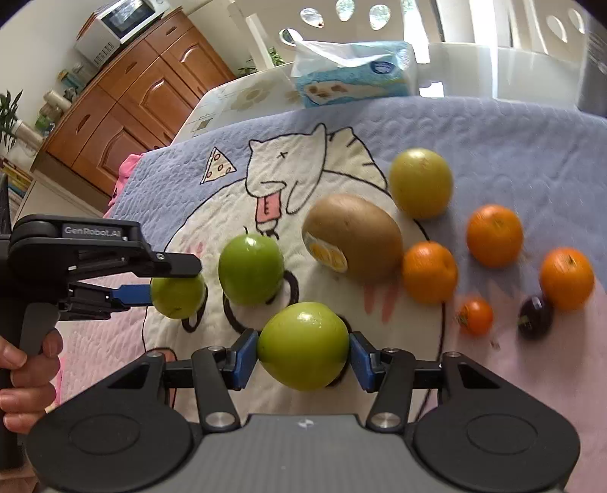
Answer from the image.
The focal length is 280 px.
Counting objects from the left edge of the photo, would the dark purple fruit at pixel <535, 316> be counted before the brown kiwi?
No
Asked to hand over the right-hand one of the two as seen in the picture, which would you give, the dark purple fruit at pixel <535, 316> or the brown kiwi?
The dark purple fruit
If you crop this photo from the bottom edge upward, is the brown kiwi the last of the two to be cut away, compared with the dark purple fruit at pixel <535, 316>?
Yes
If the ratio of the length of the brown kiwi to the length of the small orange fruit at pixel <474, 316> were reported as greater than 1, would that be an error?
No
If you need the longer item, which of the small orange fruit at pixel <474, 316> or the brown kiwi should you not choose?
The small orange fruit
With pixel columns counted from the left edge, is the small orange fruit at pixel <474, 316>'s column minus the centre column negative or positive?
Positive
